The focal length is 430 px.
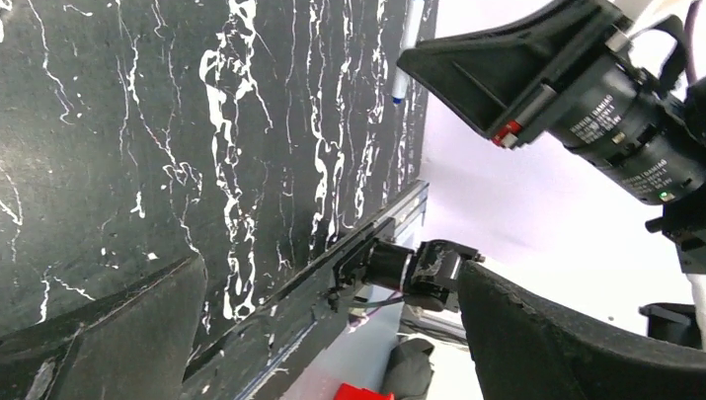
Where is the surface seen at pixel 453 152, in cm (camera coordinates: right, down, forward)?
(18.4, -8.6, 79.5)

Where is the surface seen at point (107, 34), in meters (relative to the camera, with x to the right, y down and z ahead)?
(-0.119, -0.080, 0.202)

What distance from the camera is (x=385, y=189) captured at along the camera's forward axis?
2.085 ft

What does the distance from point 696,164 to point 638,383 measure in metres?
0.284

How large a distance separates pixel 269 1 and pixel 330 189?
0.677ft

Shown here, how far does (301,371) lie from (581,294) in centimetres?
57.2

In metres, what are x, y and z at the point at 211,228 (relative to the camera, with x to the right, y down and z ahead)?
(-0.100, 0.020, 0.298)

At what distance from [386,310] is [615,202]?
0.425m

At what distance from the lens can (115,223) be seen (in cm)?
22.5

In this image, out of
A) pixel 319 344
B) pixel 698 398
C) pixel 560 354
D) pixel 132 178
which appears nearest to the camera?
pixel 698 398

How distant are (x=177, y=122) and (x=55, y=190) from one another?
3.14 inches

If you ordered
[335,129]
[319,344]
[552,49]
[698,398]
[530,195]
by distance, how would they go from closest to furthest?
1. [698,398]
2. [552,49]
3. [335,129]
4. [319,344]
5. [530,195]

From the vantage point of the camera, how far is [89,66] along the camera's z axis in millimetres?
196

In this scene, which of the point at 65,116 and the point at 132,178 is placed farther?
the point at 132,178

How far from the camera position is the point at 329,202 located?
466 mm

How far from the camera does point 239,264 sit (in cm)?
33.7

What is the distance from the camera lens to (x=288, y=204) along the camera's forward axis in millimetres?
389

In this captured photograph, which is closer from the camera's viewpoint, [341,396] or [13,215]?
[13,215]

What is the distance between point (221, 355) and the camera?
0.343 metres

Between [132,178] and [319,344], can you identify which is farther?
[319,344]

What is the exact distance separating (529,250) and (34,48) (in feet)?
2.614

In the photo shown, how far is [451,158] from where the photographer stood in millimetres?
802

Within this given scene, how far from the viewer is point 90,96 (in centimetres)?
20.0
